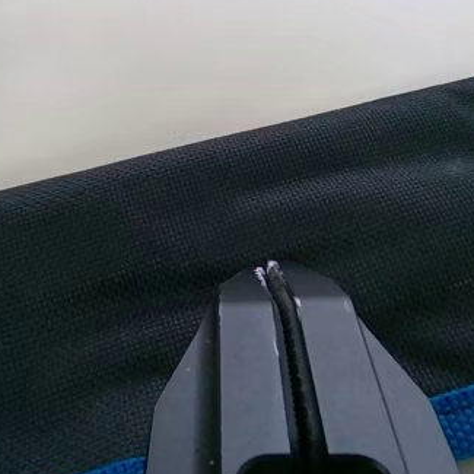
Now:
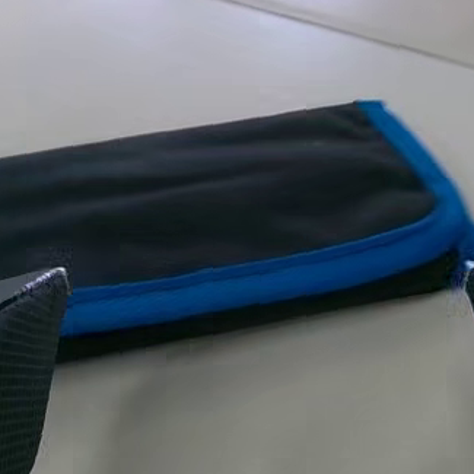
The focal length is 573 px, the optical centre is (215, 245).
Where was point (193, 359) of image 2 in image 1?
out of view
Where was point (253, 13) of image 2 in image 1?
out of view
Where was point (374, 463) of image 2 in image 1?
out of view
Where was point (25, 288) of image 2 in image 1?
on the gripper
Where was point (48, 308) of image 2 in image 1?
on the gripper
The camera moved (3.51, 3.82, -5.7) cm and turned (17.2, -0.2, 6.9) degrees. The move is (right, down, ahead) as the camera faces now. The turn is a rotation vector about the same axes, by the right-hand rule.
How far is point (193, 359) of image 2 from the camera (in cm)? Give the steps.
In image 1: out of view, so can't triangulate
Depth by eye ≈ 13.4 cm
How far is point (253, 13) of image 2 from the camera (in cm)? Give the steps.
In image 1: out of view, so can't triangulate
Depth by eye ≈ 27.4 cm
